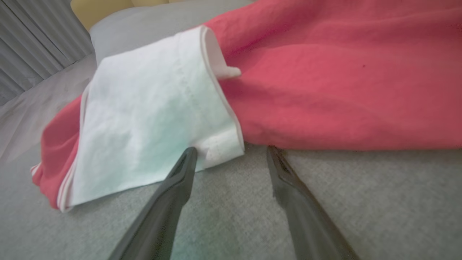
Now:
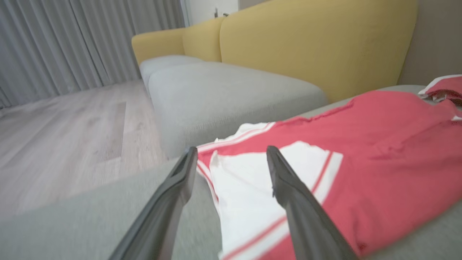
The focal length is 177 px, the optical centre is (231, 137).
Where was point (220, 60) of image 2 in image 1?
[167, 1]
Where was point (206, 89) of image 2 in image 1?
[134, 37]
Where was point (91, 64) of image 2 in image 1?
[42, 48]
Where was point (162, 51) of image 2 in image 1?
[108, 10]
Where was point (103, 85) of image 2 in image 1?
[64, 67]
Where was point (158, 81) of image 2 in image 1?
[98, 44]
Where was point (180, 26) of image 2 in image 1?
out of view
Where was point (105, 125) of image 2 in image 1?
hidden
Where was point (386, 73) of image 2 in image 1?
out of view
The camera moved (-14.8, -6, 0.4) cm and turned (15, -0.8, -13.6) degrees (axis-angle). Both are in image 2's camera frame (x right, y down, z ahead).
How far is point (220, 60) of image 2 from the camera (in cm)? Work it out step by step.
Same point in image 1: (167, 1)
Lens distortion: too large to triangulate
Depth by eye ≈ 145.4 cm
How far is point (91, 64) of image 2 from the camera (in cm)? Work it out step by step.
Same point in image 1: (42, 48)
Lens distortion: too large to triangulate
Depth by eye ≈ 263.4 cm
